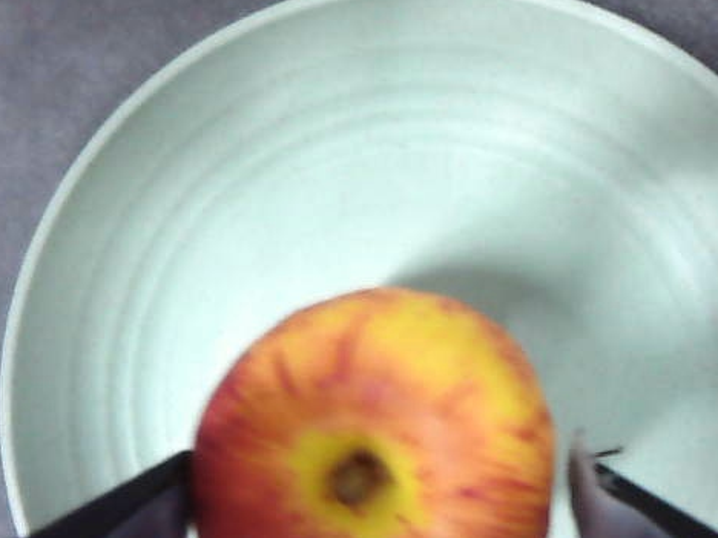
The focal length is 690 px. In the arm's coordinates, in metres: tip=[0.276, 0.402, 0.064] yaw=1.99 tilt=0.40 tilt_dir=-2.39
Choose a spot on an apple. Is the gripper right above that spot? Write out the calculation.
Apple: pixel (375, 477)
Spot straight below the gripper: (385, 469)
Gap right in the image ≈ 0.001 m
Gap up in the image ≈ 0.002 m
Image right, in the arm's axes = (cos(yaw), sin(yaw)) = (cos(1.99), sin(1.99)) = (-0.407, 0.913)
Image up, in the arm's axes = (-sin(yaw), cos(yaw)) = (-0.913, -0.407)
Move = gap right · image right + gap up · image up = 0.001 · (-0.407, 0.913) + 0.002 · (-0.913, -0.407) = (-0.002, 0.000) m
Goal = tip + move = (0.276, 0.402) + (-0.002, 0.000) = (0.274, 0.402) m
Distance to move = √((-0.002)² + 0.000²) = 0.002 m
Lined up (within 0.02 m)? 0.002 < 0.02, so yes
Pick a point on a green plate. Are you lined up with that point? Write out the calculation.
Green plate: pixel (344, 155)
Spot straight below the gripper: (385, 469)
Gap right in the image ≈ -0.018 m
Gap up in the image ≈ 0.073 m
Image right, in the arm's axes = (cos(yaw), sin(yaw)) = (cos(1.99), sin(1.99)) = (-0.407, 0.913)
Image up, in the arm's axes = (-sin(yaw), cos(yaw)) = (-0.913, -0.407)
Move = gap right · image right + gap up · image up = -0.018 · (-0.407, 0.913) + 0.073 · (-0.913, -0.407) = (-0.059, -0.046) m
Goal = tip + move = (0.276, 0.402) + (-0.059, -0.046) = (0.217, 0.356) m
Distance to move = √((-0.059)² + (-0.046)²) = 0.075 m
Lined up (within 0.02 m)? 0.075 ≥ 0.02, so no
